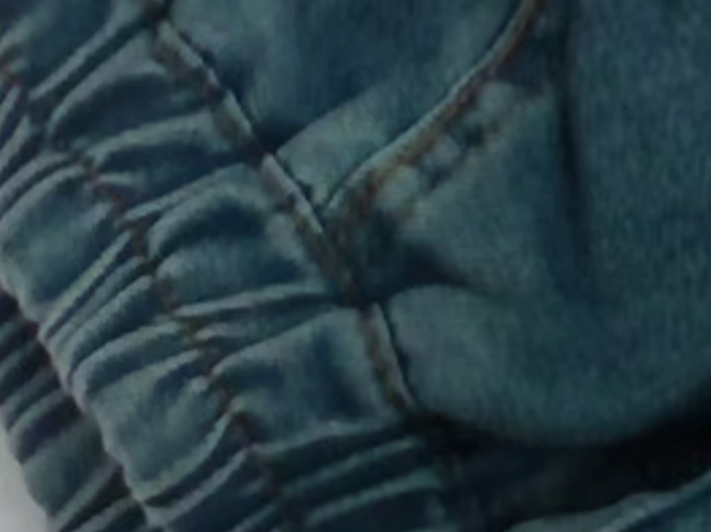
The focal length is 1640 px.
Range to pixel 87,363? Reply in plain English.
The estimated depth of pixel 87,363 from the camera is 22.0 cm.
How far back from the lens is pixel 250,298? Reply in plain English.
Seen from the camera, pixel 250,298 lies at a depth of 22.2 cm.
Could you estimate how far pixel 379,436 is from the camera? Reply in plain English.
The range from the camera to pixel 379,436 is 21.6 cm.
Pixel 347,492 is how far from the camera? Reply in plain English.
The camera's distance to pixel 347,492 comes out to 21.5 cm.
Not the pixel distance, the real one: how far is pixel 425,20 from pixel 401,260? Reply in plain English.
In the real scene, pixel 425,20 and pixel 401,260 are separated by 3.5 cm, point to point.
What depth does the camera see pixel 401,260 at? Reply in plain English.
From the viewpoint of this photo, pixel 401,260 is 22.4 cm away.
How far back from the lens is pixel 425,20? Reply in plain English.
The camera's distance to pixel 425,20 comes out to 23.3 cm.
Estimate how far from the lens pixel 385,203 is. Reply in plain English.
Pixel 385,203 has a depth from the camera of 22.6 cm.
